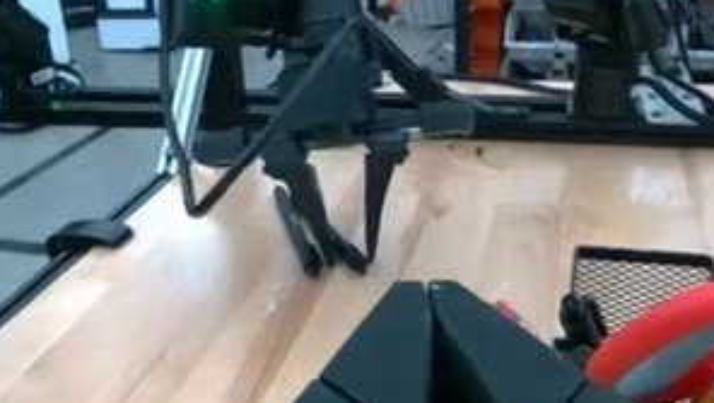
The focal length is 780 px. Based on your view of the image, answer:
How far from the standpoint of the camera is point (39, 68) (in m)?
0.824

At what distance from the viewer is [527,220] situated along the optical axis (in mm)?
564

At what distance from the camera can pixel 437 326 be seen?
89 millimetres

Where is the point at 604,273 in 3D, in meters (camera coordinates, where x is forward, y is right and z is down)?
(0.494, 0.155, 0.045)

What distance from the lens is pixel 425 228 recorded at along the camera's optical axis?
1.845 feet

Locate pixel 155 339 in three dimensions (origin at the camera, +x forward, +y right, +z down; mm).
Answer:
(456, -118, 80)

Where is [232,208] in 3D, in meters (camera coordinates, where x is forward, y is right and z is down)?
(0.609, -0.097, 0.005)

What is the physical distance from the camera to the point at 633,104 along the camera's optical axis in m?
0.685

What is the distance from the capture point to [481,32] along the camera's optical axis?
264.2 cm

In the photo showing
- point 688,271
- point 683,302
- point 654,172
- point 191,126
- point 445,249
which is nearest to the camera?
point 683,302

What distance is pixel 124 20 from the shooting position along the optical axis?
3676 millimetres

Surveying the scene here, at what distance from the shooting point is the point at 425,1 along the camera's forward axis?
113.54 inches

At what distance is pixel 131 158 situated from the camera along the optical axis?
296.0cm

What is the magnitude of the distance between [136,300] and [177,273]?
38mm

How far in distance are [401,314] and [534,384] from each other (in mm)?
22

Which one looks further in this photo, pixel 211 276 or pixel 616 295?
pixel 211 276

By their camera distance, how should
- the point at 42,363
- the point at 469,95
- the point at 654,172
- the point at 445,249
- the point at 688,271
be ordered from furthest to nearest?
the point at 469,95 → the point at 654,172 → the point at 445,249 → the point at 688,271 → the point at 42,363

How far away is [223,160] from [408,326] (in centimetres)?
62.1

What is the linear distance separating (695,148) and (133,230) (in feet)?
1.520

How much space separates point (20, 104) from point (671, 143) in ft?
2.150

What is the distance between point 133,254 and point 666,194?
1.290 feet

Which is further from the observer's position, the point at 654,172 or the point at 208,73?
the point at 208,73

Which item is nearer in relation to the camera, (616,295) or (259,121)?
(616,295)
